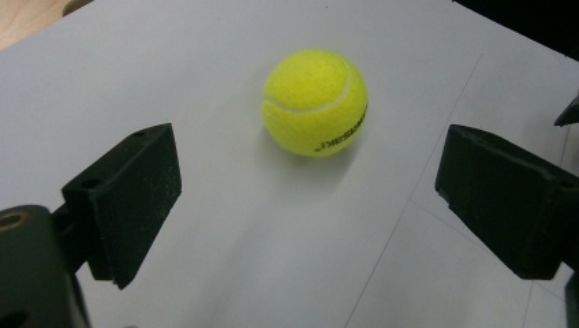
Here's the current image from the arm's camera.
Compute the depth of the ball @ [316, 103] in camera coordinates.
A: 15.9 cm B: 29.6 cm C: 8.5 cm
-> A
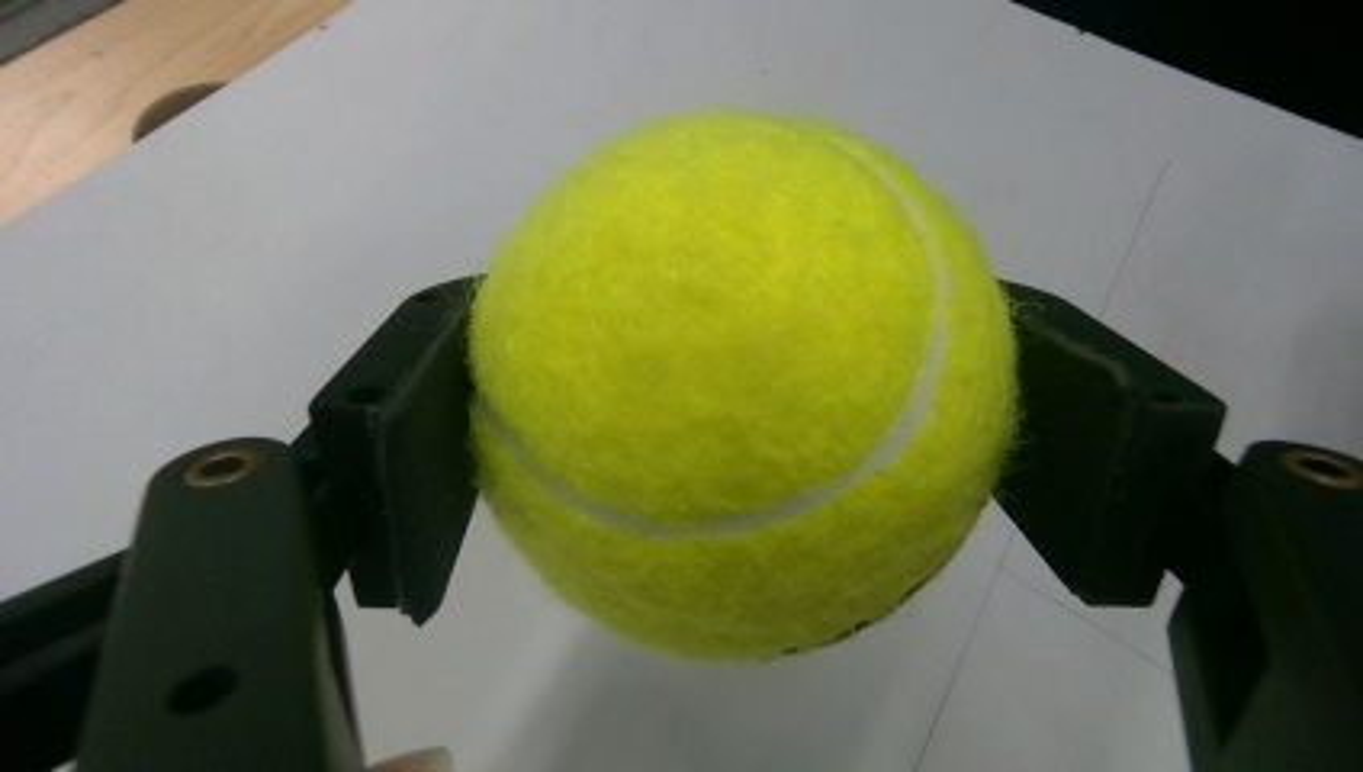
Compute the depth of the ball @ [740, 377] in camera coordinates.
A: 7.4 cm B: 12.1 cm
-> A
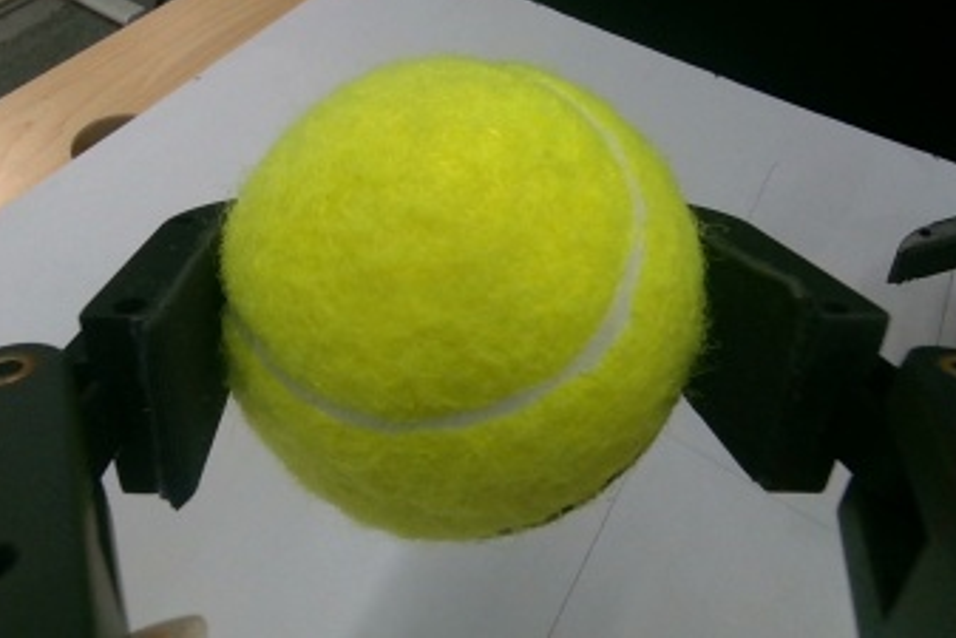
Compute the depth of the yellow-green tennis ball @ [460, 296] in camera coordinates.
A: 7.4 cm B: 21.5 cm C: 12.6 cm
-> A
